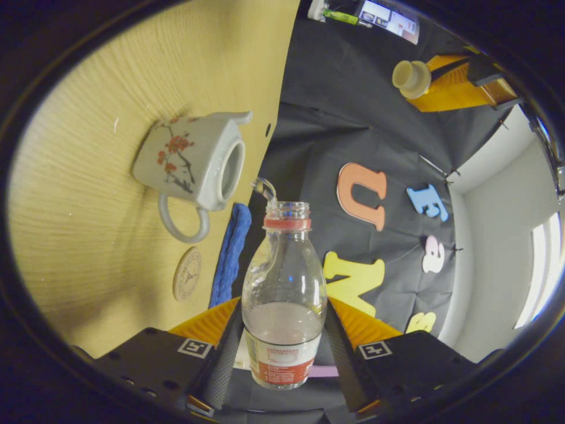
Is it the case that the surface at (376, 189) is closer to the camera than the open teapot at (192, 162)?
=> no
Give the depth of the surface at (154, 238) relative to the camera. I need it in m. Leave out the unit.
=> 0.157
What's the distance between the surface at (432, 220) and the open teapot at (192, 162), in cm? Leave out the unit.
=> 143.6
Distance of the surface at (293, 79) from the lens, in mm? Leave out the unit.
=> 867
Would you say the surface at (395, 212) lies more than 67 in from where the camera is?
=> no
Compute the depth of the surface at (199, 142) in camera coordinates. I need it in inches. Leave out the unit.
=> 3.9
